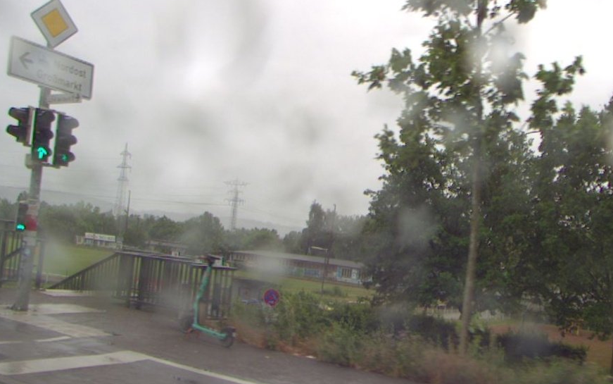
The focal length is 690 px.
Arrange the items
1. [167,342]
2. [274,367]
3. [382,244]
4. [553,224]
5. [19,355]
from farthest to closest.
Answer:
[382,244]
[553,224]
[167,342]
[274,367]
[19,355]

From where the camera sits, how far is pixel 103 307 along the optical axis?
43.2 feet

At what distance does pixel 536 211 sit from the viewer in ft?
112

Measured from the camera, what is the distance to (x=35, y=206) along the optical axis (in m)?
11.7

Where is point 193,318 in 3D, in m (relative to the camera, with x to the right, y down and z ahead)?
(-1.69, 1.83, 10.42)

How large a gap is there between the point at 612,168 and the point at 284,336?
105ft

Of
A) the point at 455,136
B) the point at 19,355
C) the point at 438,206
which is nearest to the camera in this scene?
the point at 19,355

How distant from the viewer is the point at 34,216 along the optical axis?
1167 centimetres

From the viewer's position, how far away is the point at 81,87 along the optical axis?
12.3 meters

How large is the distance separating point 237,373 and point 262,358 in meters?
1.37

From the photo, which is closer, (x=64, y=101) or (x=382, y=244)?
(x=64, y=101)

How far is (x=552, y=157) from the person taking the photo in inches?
1394

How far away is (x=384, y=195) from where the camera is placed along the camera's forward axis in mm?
37698

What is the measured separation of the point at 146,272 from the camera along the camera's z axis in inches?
528

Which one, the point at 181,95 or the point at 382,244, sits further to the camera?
the point at 382,244

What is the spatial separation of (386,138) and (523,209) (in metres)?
25.7

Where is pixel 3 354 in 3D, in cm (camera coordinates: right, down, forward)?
(-343, 178, 797)

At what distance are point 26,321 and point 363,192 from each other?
3101 centimetres

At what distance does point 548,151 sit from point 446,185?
6.17 meters

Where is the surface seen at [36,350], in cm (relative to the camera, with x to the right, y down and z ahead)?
(-326, 185, 846)

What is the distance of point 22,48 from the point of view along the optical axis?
11395 mm

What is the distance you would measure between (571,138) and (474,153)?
4.55ft
